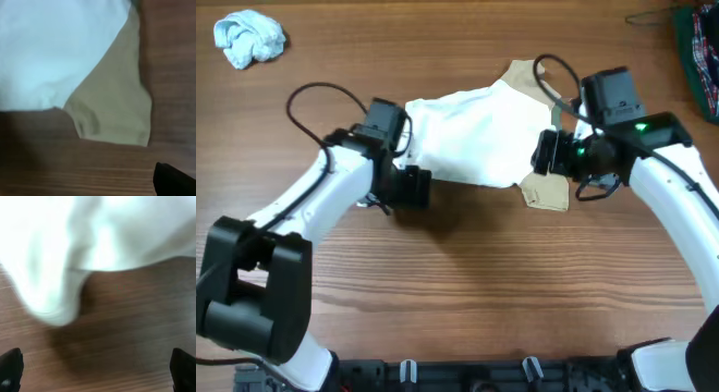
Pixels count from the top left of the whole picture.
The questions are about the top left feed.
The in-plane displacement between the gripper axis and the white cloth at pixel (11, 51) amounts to 8.4 centimetres left and 3.3 centimetres up.
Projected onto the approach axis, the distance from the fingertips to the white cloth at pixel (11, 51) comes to 16.3 centimetres.
